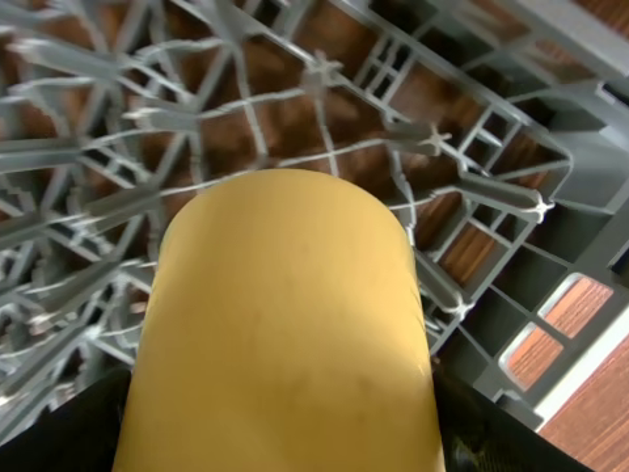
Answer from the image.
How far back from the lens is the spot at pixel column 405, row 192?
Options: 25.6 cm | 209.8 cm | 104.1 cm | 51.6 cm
25.6 cm
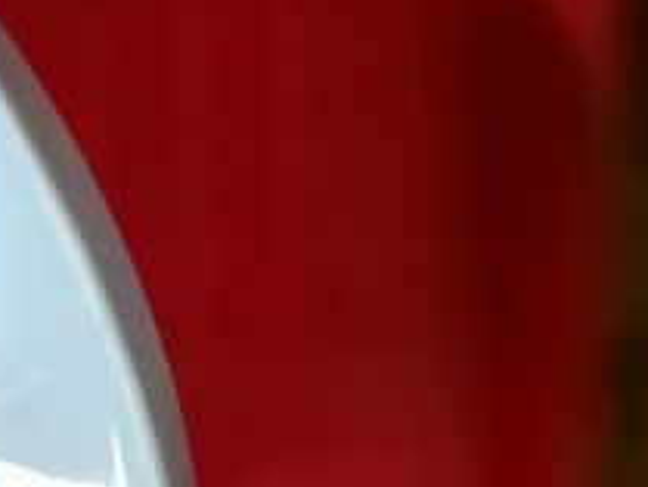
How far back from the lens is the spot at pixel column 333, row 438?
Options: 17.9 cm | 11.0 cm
17.9 cm
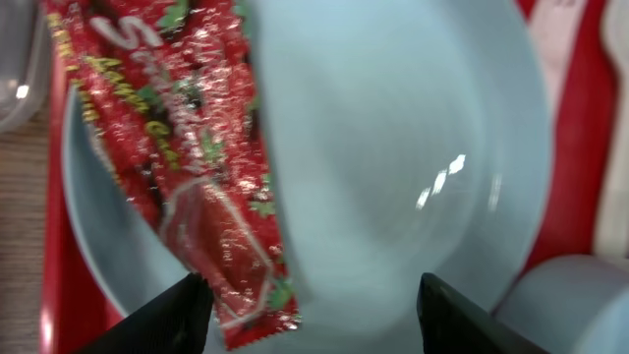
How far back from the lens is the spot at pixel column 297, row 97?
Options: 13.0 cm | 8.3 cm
13.0 cm
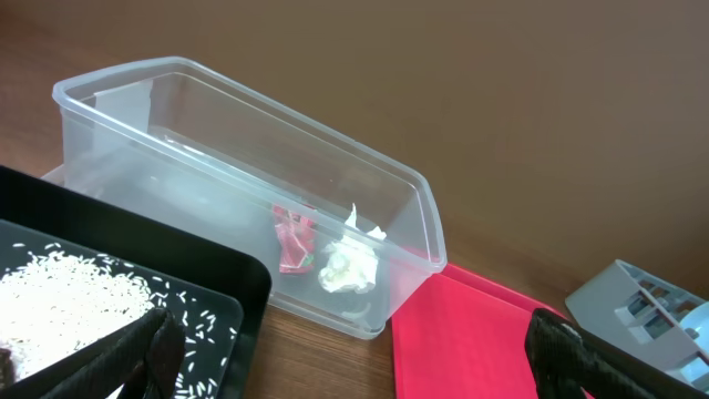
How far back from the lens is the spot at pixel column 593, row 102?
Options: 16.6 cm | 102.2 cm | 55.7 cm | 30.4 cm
55.7 cm
